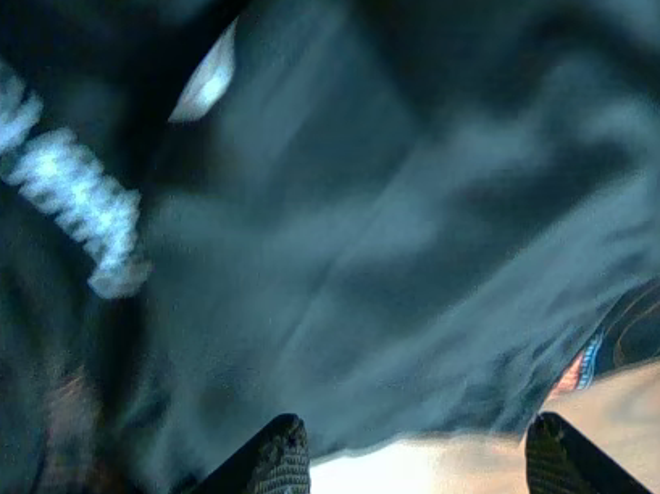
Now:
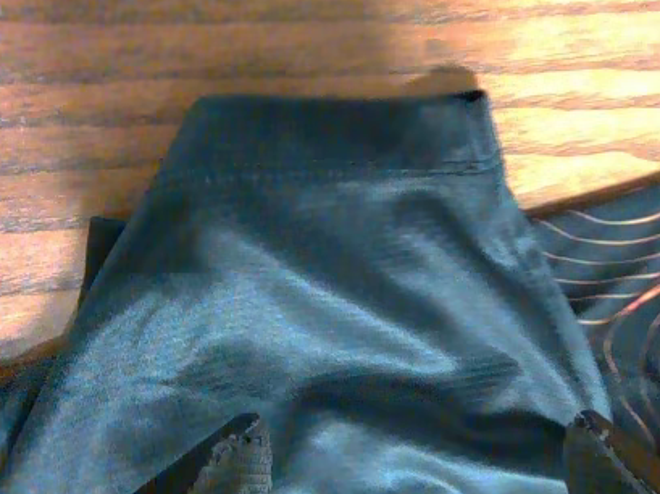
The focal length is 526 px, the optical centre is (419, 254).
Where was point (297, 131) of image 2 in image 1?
out of view
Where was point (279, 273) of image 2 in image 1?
out of view
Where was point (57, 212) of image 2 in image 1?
out of view
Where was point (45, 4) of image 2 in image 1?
out of view
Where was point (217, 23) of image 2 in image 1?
out of view
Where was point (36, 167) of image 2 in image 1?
out of view
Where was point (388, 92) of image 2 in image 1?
out of view
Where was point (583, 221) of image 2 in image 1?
out of view
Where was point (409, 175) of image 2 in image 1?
out of view
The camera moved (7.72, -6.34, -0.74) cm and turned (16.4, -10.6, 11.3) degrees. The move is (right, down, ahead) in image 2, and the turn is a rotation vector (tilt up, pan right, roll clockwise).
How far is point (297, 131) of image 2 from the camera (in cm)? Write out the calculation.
In image 1: out of view, so can't triangulate
Estimated depth ~ 13.1 cm
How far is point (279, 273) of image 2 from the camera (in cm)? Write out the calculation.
In image 1: out of view, so can't triangulate
Estimated depth ~ 13.1 cm
